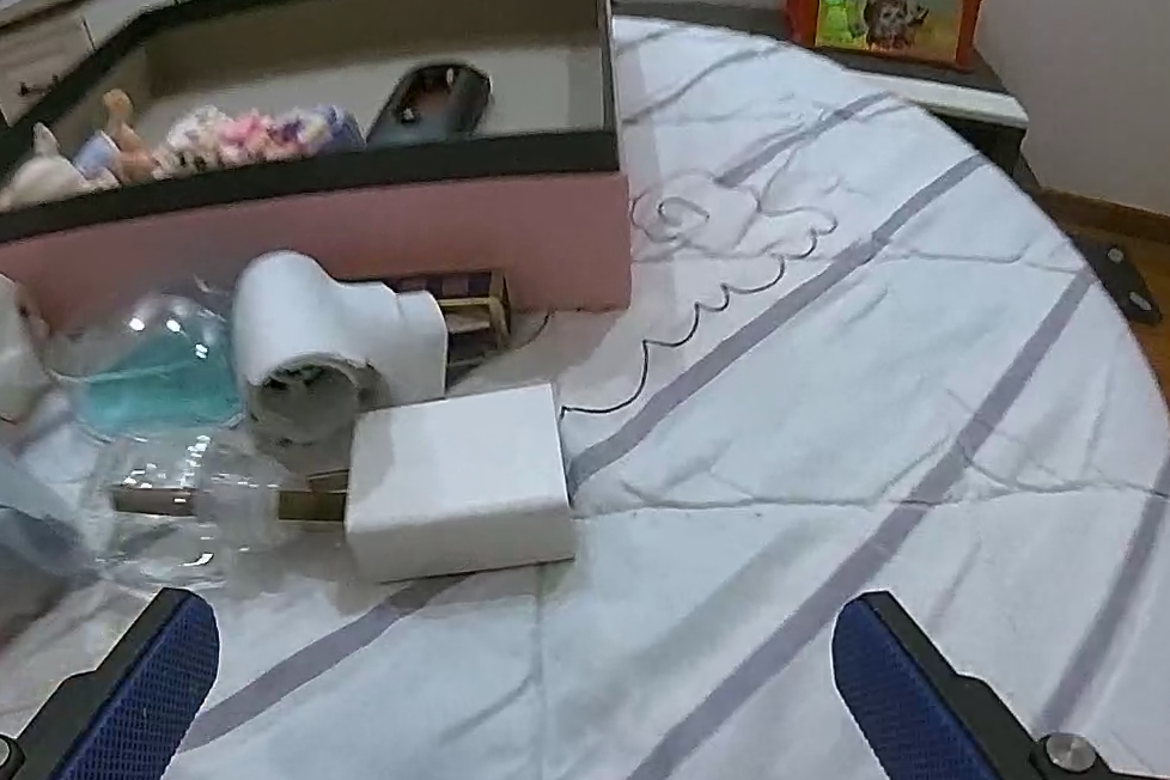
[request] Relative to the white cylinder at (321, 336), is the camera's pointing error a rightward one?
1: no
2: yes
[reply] 2: yes
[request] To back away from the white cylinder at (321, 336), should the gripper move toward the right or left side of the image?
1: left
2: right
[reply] 2: right
